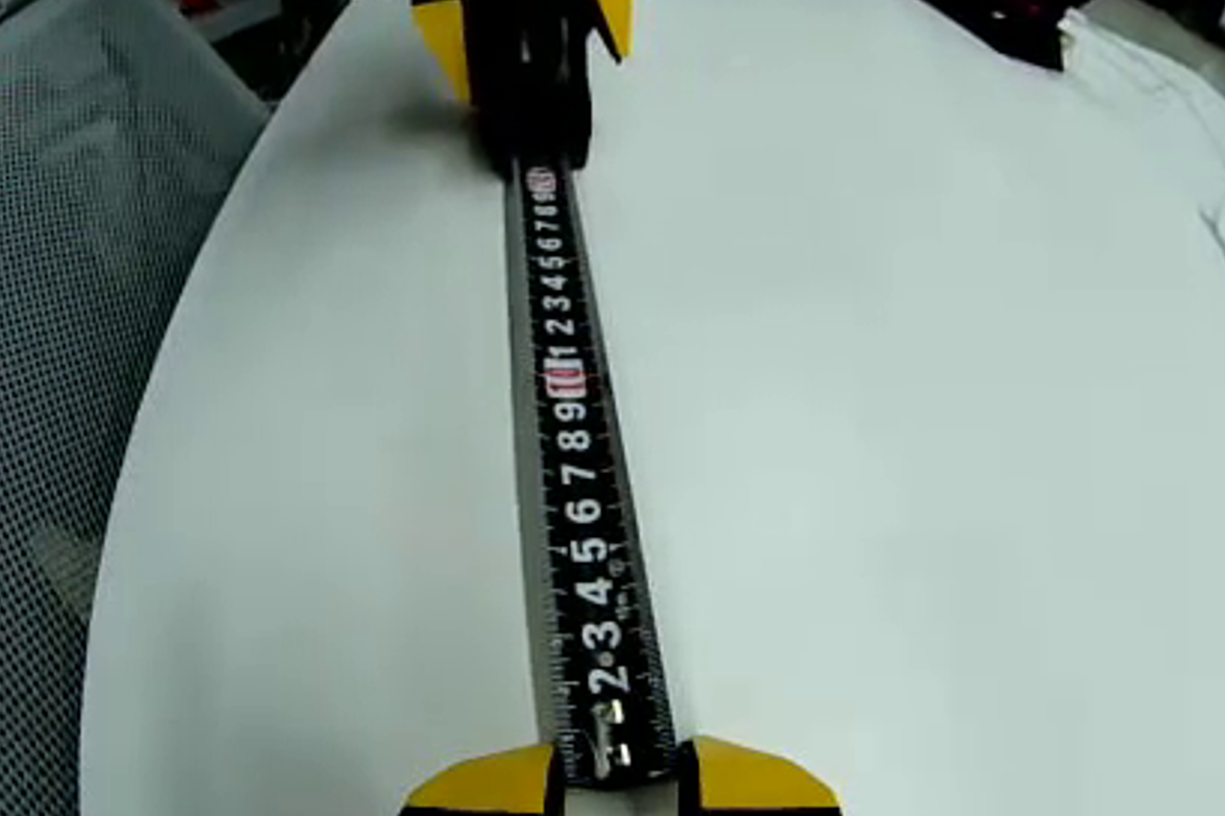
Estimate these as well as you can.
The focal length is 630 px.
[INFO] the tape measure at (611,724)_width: 0.9 in.
